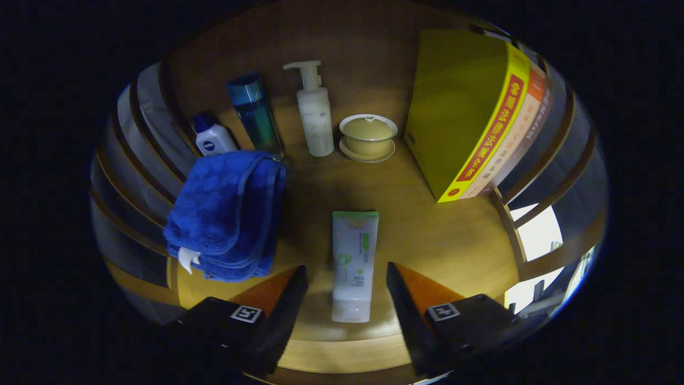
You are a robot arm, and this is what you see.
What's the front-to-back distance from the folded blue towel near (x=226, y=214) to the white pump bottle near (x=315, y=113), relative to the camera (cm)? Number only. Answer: 7.8
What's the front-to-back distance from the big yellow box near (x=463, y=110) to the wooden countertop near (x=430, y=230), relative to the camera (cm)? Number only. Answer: 6.7
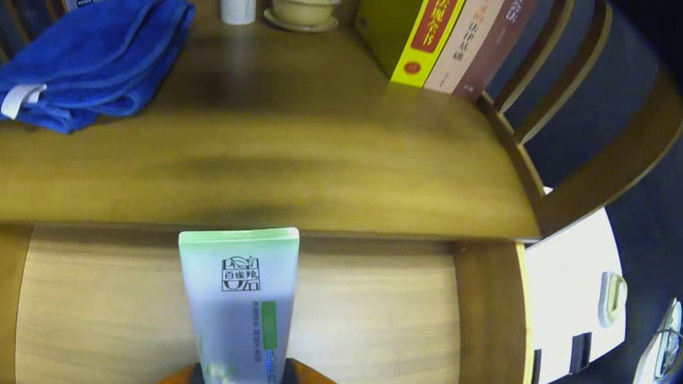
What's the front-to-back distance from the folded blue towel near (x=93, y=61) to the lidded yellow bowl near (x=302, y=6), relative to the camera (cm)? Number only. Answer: 13.3
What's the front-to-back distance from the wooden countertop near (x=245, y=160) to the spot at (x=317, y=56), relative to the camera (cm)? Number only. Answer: 10.8
